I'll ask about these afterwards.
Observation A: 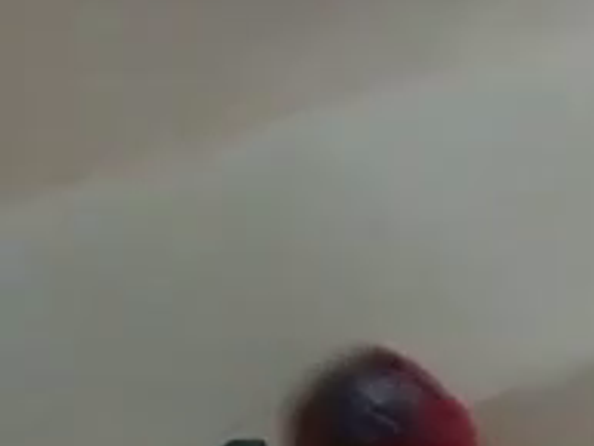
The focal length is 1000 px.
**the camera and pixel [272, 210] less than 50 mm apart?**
nope

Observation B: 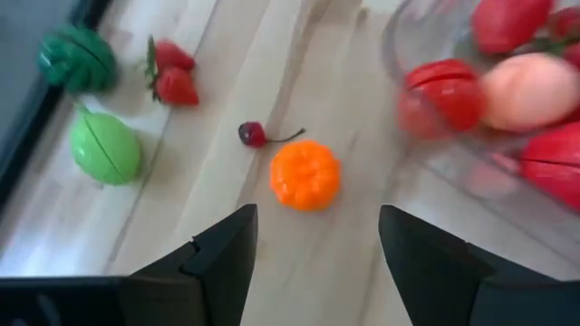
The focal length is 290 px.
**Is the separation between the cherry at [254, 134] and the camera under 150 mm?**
nope

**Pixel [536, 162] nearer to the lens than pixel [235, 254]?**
nope

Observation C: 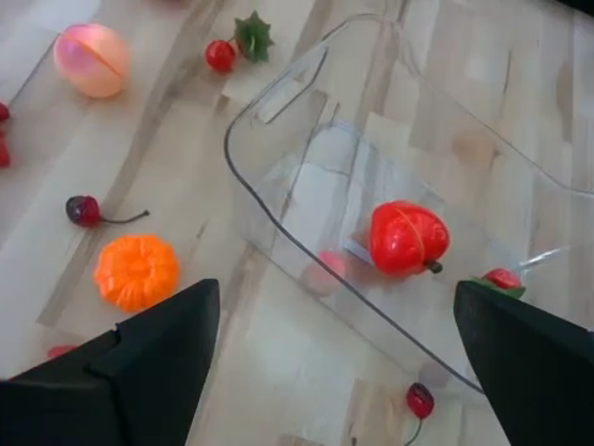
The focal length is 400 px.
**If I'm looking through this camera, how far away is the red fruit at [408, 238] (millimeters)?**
283 mm

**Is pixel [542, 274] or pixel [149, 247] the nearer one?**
pixel [149, 247]

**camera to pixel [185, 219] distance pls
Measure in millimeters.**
309 mm

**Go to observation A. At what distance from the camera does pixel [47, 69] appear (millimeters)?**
124 mm

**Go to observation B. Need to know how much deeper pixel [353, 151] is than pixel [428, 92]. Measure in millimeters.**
54 mm

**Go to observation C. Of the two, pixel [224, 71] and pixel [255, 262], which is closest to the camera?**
pixel [255, 262]

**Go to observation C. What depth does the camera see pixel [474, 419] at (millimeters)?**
299 mm

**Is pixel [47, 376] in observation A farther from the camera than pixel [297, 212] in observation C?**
nope

